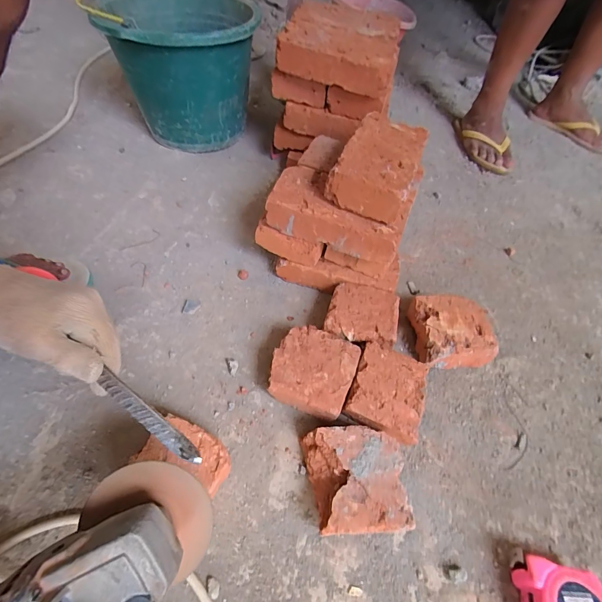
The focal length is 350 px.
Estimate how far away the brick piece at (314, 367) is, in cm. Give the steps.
Edges: (273, 354), (351, 383)
Physical size ≈ 11.5 cm
Size in pixels = √((351 - 273)² + (383 - 354)²) = 83 px
Depth = focal length · physical size / size in pixels = 350 · 11.5 / 83 = 48.5 cm
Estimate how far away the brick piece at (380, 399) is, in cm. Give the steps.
Edges: (403, 354), (376, 430)
Physical size ≈ 10.8 cm
Size in pixels = √((403 - 376)² + (430 - 354)²) = 81 px
Depth = focal length · physical size / size in pixels = 350 · 10.8 / 81 = 46.7 cm
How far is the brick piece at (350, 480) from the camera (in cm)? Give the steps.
Edges: (304, 465), (403, 465)
Physical size ≈ 11.5 cm
Size in pixels = 403 - 304 = 99 px
Depth = focal length · physical size / size in pixels = 350 · 11.5 / 99 = 40.7 cm
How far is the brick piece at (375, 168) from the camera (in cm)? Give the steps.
Edges: (401, 124), (359, 215)
Physical size ≈ 14.7 cm
Size in pixels = √((401 - 359)² + (215 - 124)²) = 100 px
Depth = focal length · physical size / size in pixels = 350 · 14.7 / 100 = 51.5 cm
